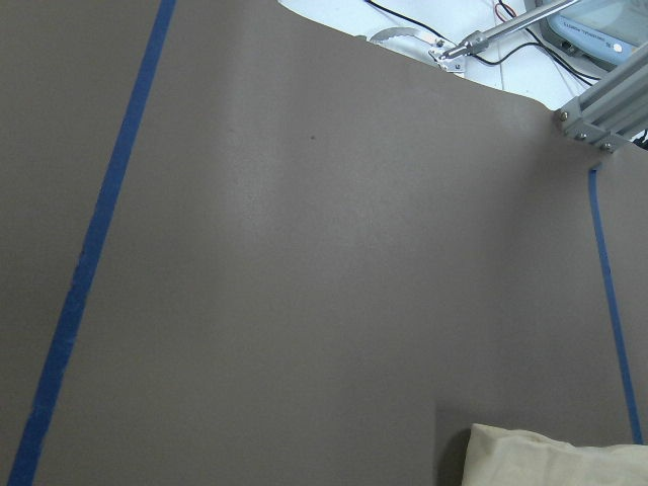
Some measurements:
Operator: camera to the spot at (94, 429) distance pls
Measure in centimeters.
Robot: Roughly 23.0 cm.
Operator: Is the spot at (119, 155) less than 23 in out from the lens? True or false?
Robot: True.
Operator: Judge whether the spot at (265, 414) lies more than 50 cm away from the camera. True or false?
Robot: False.
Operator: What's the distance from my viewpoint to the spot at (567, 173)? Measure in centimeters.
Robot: Roughly 43.7 cm.
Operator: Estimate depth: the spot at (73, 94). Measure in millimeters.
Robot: Roughly 290 mm.
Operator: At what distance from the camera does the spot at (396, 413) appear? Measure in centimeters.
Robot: Roughly 29.0 cm.
